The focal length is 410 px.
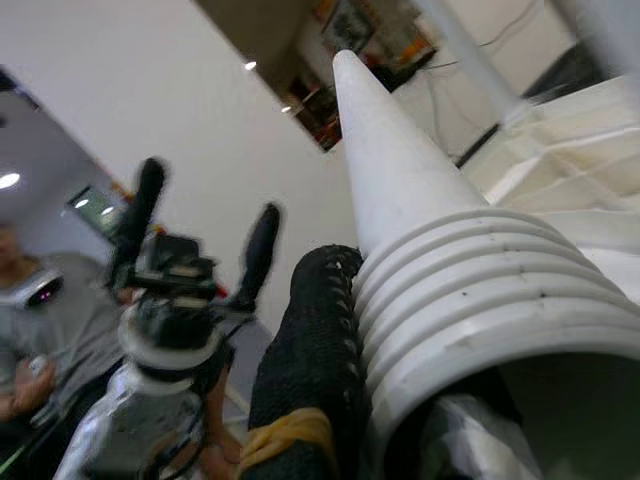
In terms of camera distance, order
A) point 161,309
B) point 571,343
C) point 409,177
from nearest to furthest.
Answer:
point 571,343 < point 409,177 < point 161,309

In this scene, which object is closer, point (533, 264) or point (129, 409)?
point (533, 264)

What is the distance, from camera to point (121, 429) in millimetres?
265

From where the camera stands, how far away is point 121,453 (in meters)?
0.279

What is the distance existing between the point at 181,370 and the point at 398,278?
21.9cm

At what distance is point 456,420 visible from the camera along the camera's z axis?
0.201ft

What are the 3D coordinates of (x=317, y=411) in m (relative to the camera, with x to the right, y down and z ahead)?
(0.000, 0.027, 0.062)

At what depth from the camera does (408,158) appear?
10.0 centimetres

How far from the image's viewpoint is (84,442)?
279mm

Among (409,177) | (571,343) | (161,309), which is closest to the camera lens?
(571,343)

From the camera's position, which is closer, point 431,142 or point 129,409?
point 431,142

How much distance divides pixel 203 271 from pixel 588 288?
225 millimetres

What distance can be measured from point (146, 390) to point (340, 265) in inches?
8.75

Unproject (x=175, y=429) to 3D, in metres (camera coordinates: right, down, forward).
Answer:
(-0.098, 0.135, 0.281)

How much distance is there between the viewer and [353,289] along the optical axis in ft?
0.244

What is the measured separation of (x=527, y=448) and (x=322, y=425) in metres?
0.031

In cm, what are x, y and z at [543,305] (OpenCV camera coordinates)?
(3.7, 1.2, 6.6)

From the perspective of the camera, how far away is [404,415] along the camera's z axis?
2.52 inches

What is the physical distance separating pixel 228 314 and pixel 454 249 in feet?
0.726

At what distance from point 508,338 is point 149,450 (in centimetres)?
30.1

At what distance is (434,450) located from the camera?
61 millimetres

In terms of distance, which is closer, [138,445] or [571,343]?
[571,343]

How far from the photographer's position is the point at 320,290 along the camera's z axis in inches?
2.76
